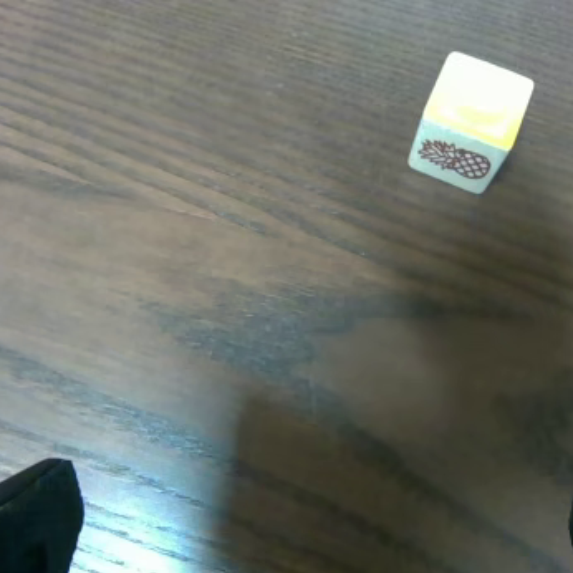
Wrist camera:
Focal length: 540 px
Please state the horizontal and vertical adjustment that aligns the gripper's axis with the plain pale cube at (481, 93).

right: 5.1 centimetres / up: 5.6 centimetres

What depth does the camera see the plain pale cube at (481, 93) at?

17.1 centimetres

